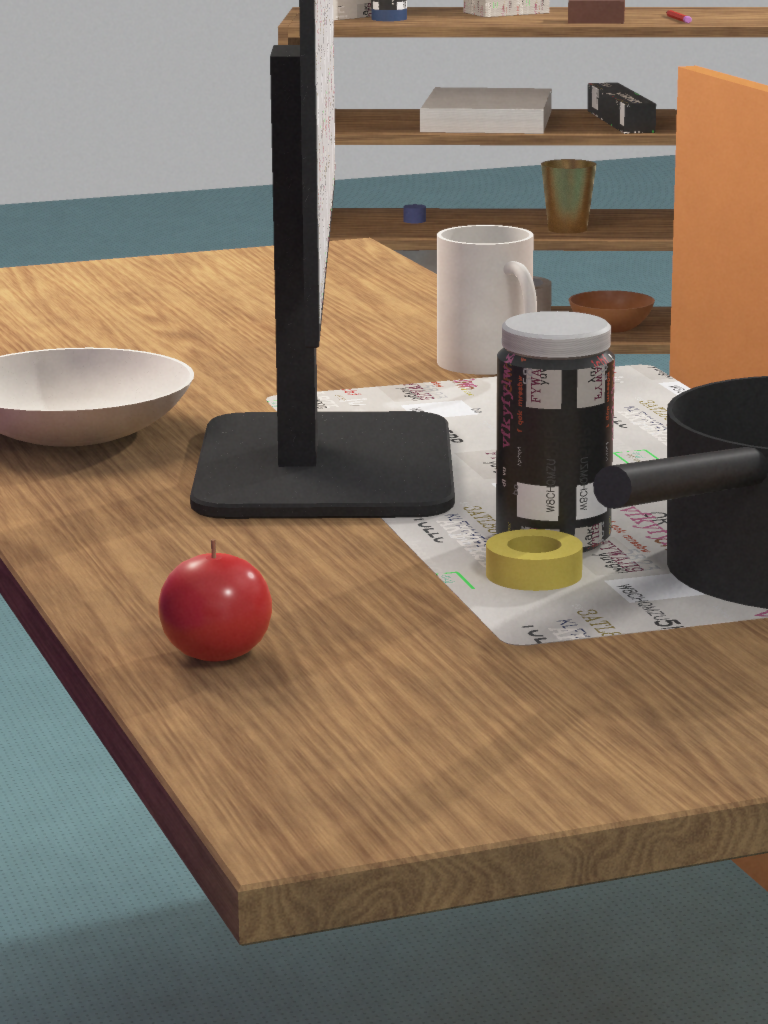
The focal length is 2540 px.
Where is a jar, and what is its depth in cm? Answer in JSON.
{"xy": [554, 424], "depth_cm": 150.3}
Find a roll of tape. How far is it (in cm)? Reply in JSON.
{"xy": [534, 559], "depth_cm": 146.9}
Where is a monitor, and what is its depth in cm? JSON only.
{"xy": [339, 444], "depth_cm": 173.0}
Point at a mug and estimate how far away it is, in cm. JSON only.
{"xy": [480, 292], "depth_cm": 192.6}
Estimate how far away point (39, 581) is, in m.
1.50
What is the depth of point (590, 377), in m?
1.50
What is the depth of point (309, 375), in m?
1.66
